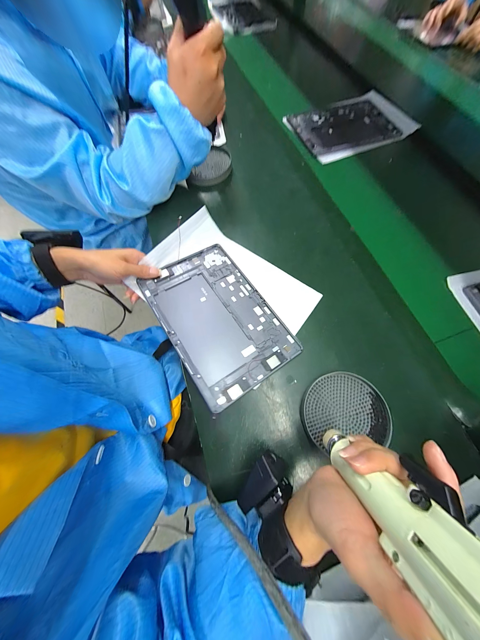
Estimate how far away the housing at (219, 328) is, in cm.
34.2
